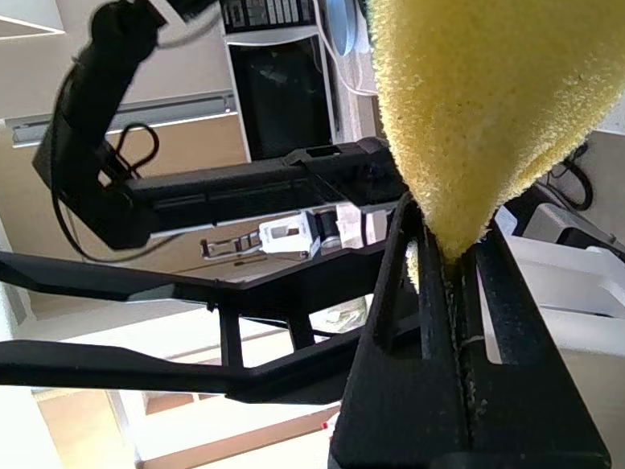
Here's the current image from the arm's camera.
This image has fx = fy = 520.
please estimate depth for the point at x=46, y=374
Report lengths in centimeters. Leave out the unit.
26.8

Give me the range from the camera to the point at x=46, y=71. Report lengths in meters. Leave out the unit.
1.834

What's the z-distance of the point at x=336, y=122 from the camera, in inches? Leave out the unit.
65.1

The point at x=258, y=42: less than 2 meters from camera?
yes

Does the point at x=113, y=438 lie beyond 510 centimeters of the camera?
no

